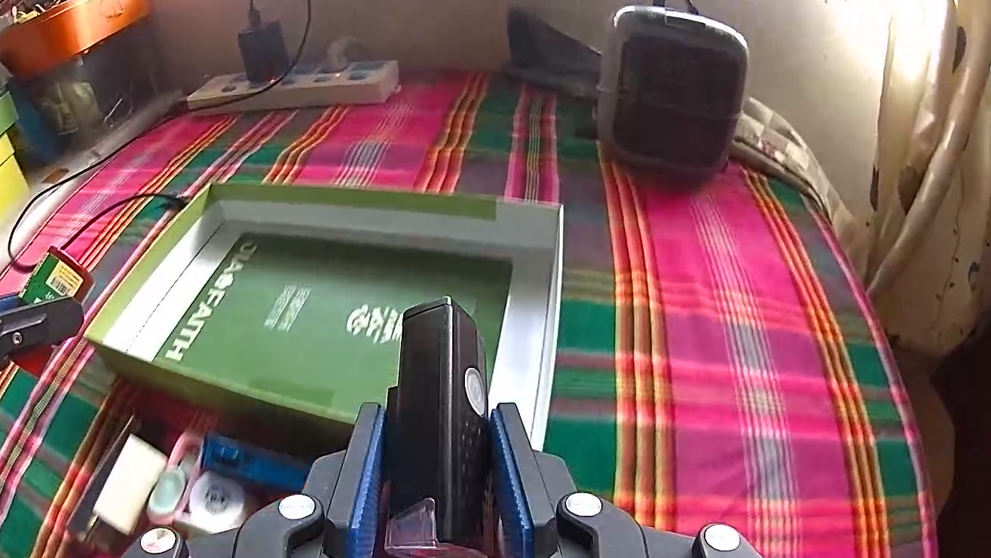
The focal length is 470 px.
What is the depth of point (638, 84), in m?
0.294
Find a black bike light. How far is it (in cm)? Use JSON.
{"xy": [438, 518], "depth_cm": 9.1}
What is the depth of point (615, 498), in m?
0.172
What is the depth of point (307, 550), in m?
0.070
